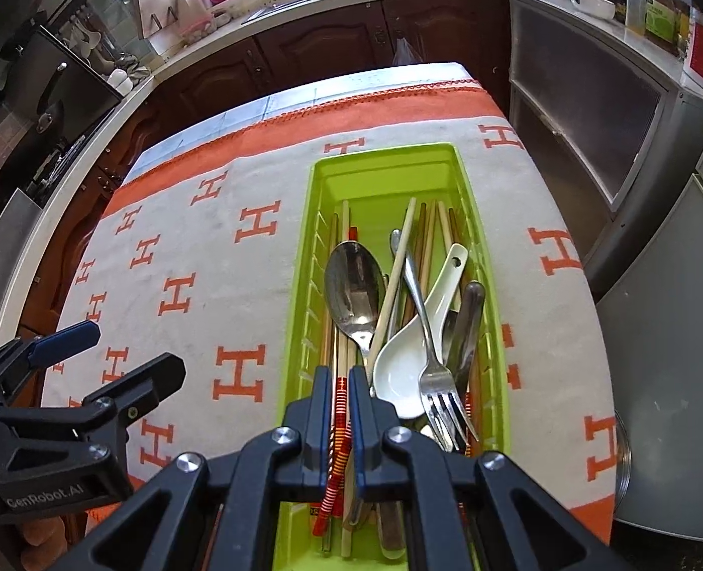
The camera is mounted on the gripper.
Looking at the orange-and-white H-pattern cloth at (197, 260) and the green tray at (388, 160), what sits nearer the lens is the green tray.
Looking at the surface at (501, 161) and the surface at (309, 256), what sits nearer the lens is the surface at (309, 256).
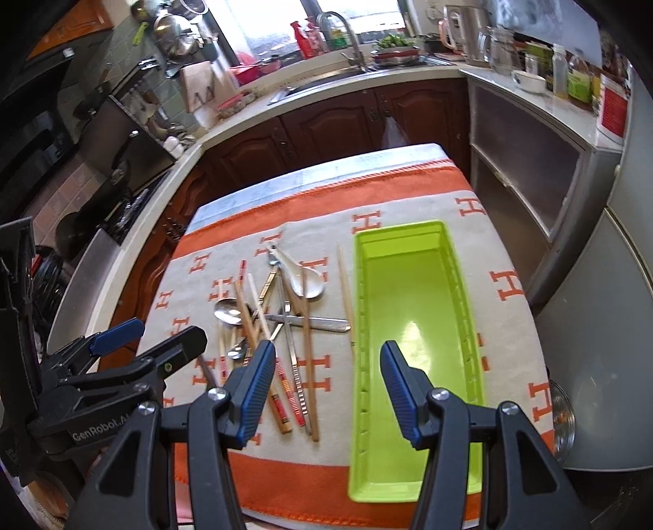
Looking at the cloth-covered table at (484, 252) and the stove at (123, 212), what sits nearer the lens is the cloth-covered table.
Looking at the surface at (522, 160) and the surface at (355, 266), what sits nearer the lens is the surface at (355, 266).
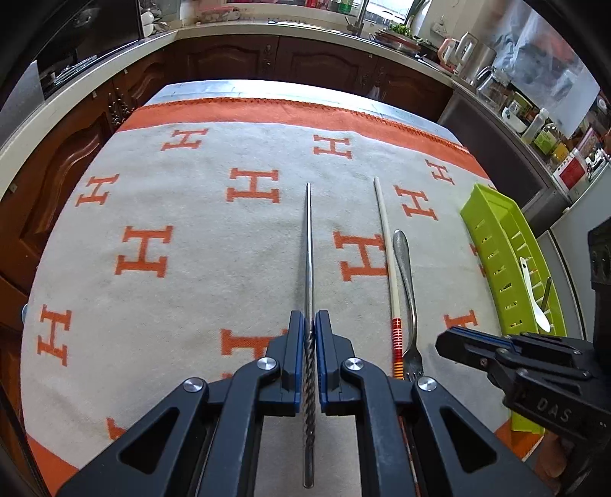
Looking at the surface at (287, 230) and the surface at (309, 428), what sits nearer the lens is the surface at (309, 428).
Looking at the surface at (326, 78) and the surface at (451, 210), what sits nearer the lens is the surface at (451, 210).
